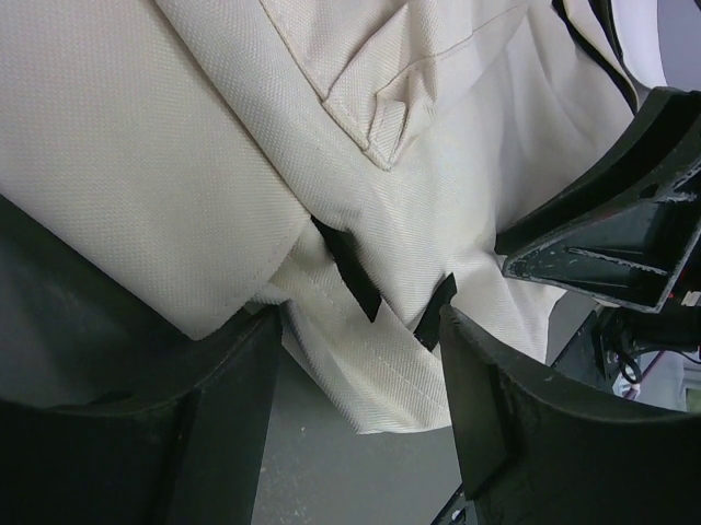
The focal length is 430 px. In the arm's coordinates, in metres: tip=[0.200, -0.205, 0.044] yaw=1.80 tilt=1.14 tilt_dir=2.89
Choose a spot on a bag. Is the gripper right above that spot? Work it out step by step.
Bag: at (219, 164)
Going straight down, the gripper lands at: (337, 316)
Offset right in the picture ≈ -0.048 m
Offset up in the picture ≈ 0.047 m
Picture right, in the arm's axes = (cos(yaw), sin(yaw)) = (cos(1.80), sin(1.80)) = (-0.227, 0.974)
Picture up, in the arm's axes = (-sin(yaw), cos(yaw)) = (-0.974, -0.227)
Move = offset right × picture right + offset up × picture up = -0.048 × (-0.227, 0.974) + 0.047 × (-0.974, -0.227) = (-0.035, -0.057) m
Goal = tip + move = (0.200, -0.205) + (-0.035, -0.057) = (0.165, -0.262) m
Length of the move = √((-0.035)² + (-0.057)²) = 0.067 m
Lined up (within 0.02 m)? 0.067 ≥ 0.02, so no
